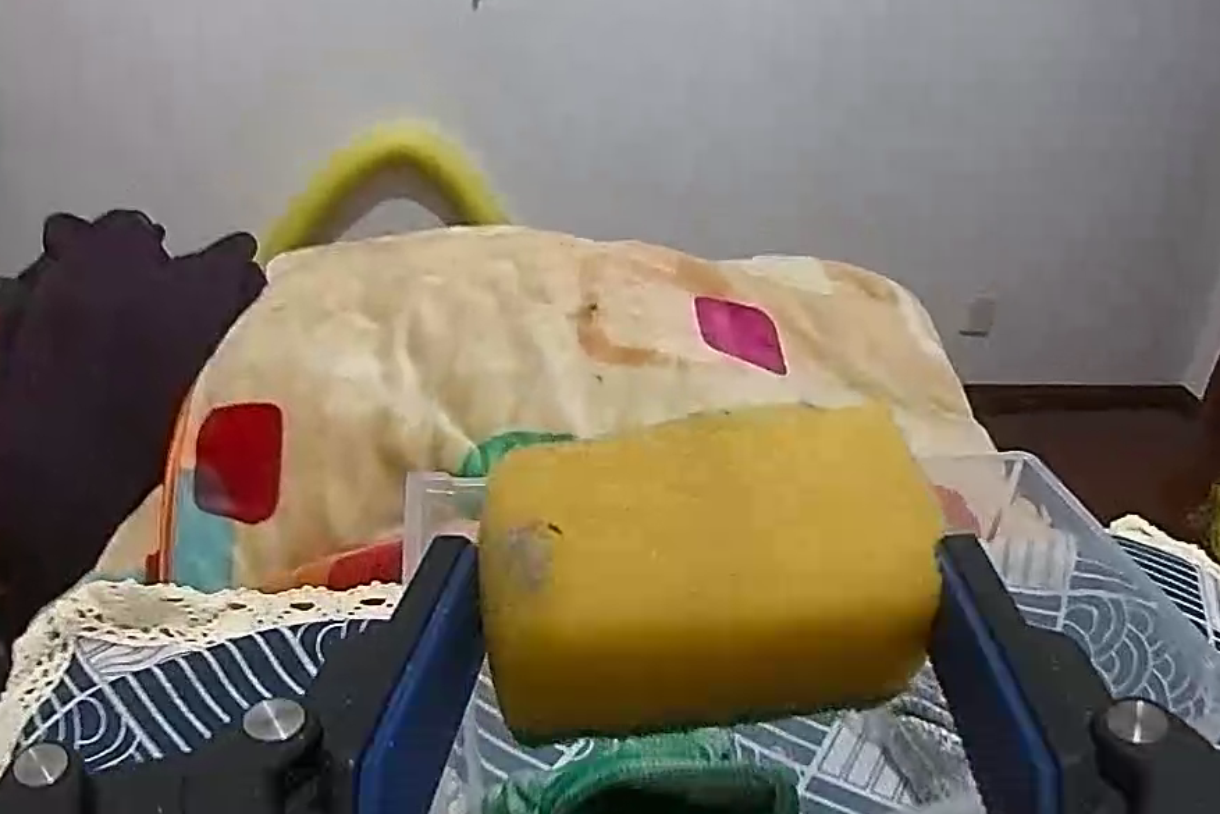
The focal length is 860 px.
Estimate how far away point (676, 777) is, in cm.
16.2
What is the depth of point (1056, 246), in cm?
192.0
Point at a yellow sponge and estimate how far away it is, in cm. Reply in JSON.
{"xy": [743, 564], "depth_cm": 10.2}
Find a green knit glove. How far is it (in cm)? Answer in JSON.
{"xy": [673, 809], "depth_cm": 16.3}
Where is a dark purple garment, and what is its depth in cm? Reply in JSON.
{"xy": [100, 337], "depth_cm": 56.2}
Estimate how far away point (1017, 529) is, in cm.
35.1
